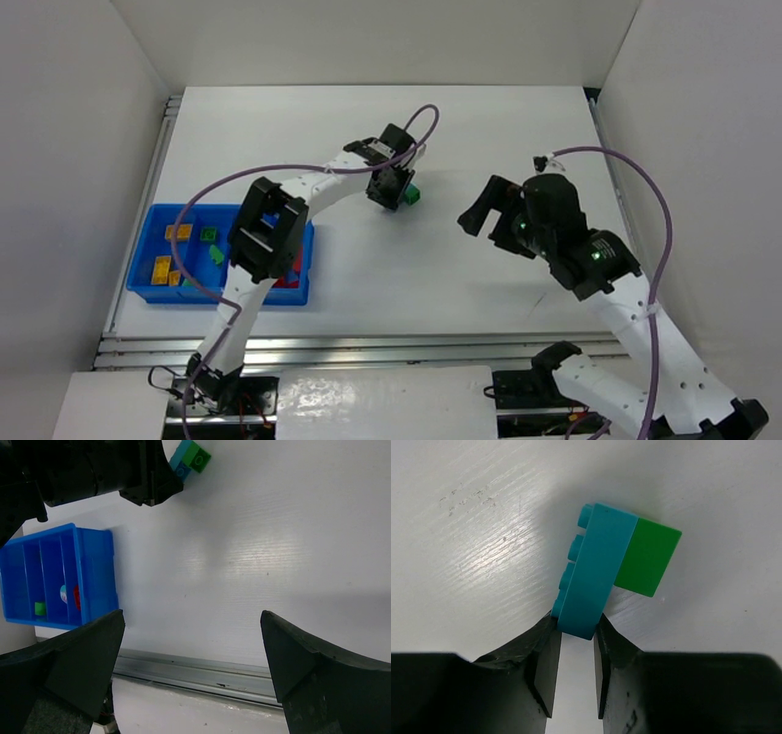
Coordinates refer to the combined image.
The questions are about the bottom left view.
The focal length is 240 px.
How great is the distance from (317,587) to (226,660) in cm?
17.7

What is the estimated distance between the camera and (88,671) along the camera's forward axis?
0.339 feet

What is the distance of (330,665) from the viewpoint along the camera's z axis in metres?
0.07

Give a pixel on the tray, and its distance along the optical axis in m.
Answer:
(94, 571), 0.453 m

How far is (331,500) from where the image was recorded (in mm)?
288

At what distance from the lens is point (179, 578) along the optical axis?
0.41m

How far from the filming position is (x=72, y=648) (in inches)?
3.57

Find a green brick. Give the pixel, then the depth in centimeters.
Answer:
[39,607], 57.9 centimeters

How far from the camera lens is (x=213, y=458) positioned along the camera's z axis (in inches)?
14.30

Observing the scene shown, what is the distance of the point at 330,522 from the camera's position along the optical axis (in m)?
0.29

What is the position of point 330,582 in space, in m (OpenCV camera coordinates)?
(0.162, -0.003, 0.297)

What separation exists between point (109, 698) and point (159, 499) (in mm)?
451

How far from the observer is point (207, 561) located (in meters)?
0.38

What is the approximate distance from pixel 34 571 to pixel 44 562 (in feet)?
0.28

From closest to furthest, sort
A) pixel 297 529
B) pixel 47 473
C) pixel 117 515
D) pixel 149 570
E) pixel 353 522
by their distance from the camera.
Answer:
pixel 47 473 < pixel 353 522 < pixel 297 529 < pixel 149 570 < pixel 117 515

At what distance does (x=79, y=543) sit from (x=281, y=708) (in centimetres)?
42.4

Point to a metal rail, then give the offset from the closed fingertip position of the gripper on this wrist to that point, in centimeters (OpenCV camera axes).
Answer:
(201, 676), offset (0.8, 14.1, 27.3)

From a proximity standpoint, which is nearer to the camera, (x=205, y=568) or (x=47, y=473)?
(x=47, y=473)

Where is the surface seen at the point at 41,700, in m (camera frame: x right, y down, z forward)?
(-0.050, 0.036, 0.074)

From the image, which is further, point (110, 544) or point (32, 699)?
point (110, 544)
